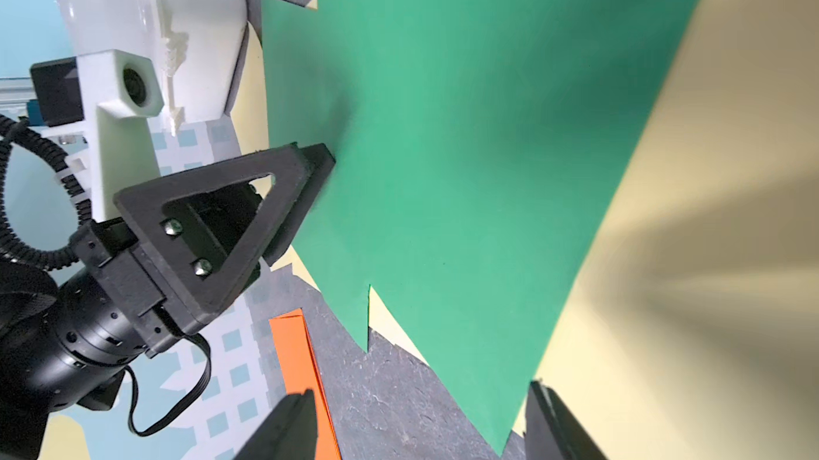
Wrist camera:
What's the camera's distance to the green paper at column 478, row 60 (metres)?
0.133
Do the fingers need to come up or go down in the wrist cam's view to aim at the green paper at column 478, row 60?
up
How far are the tips of the gripper jaws from the orange paper at column 299, row 349 (metres)?
0.356
Give the horizontal offset in the image from the fingertips to the green paper at column 478, row 60. Measure in metres. Count right as positive.
+0.021
